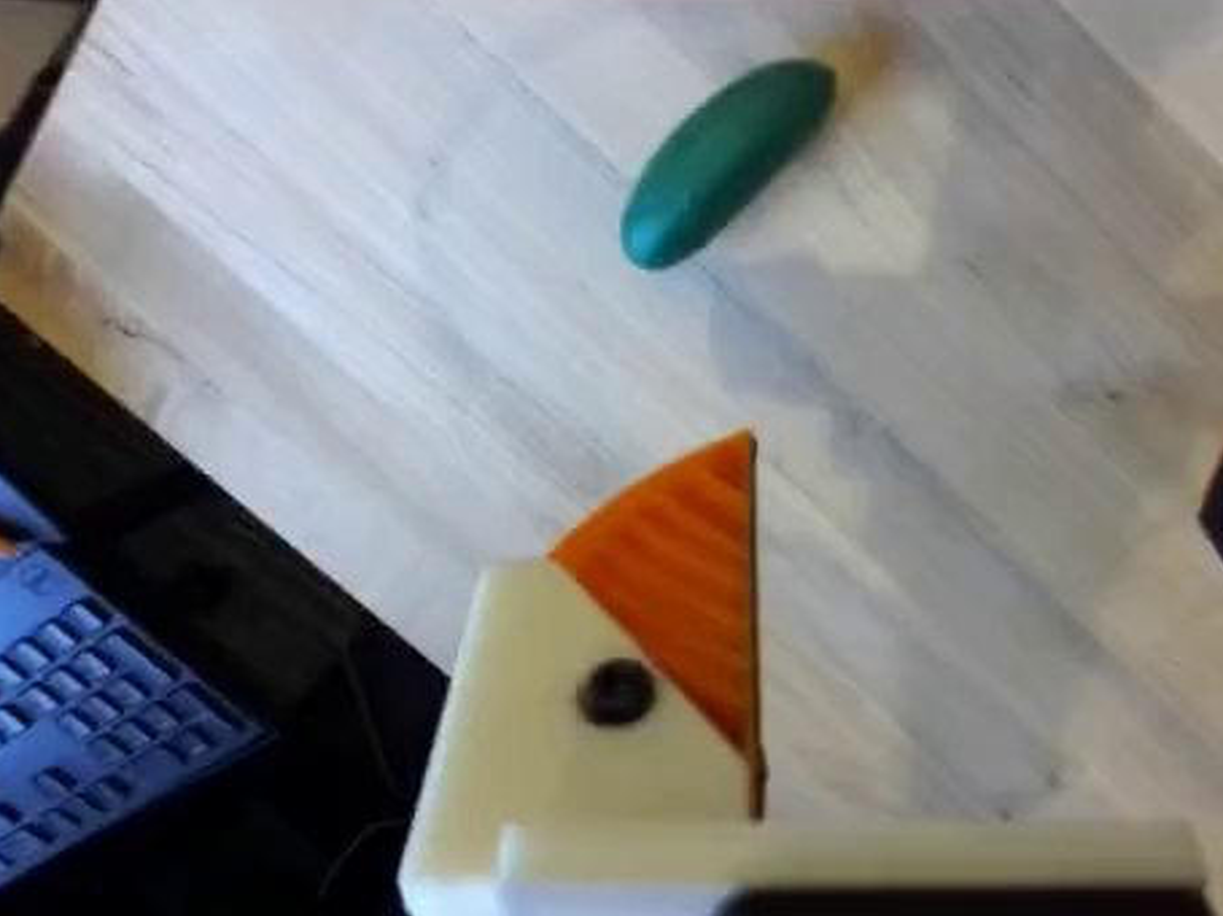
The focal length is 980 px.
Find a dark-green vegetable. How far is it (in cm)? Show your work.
Position in the image: (728, 160)
Edge pixels: (623, 254), (817, 60)
Size in pixels = √((817 − 623)² + (254 − 60)²) = 274 px
True size ≈ 9.4 cm
Distance = focal length × true size ÷ size in pixels = 980 × 9.4 ÷ 274 = 33.6 cm
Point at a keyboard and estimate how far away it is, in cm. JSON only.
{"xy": [25, 717], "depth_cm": 47.3}
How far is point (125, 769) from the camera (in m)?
0.472
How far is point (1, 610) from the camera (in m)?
0.457
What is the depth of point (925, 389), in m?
0.367
